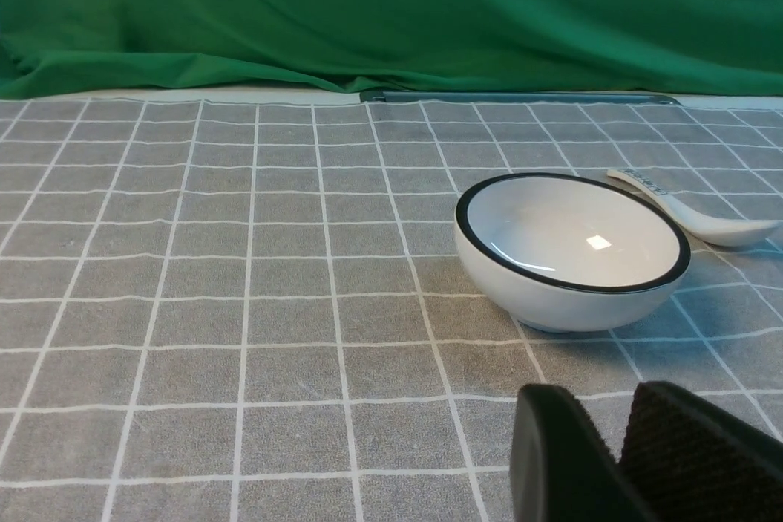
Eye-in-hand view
Operator: Please determine how far apart the black-rimmed bowl at (569, 255) and the printed spoon at (712, 228) are. [millimetres]
Robot: about 125 mm
Operator: open gripper how much for the black-rimmed bowl at (569, 255)? [millimetres]
Robot: about 110 mm
